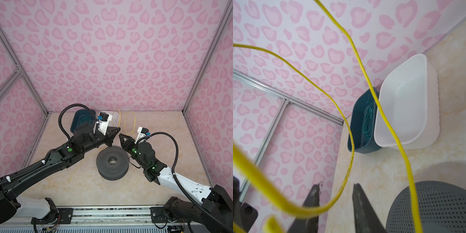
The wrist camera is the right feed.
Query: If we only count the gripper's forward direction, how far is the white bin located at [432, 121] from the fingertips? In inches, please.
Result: Approximately 7.2 inches.
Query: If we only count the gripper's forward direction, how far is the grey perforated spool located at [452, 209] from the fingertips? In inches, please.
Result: Approximately 1.7 inches.
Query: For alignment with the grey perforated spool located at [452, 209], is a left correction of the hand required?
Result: nope
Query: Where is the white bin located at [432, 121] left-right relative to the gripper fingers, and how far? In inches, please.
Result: My estimate is 8.3 inches right.
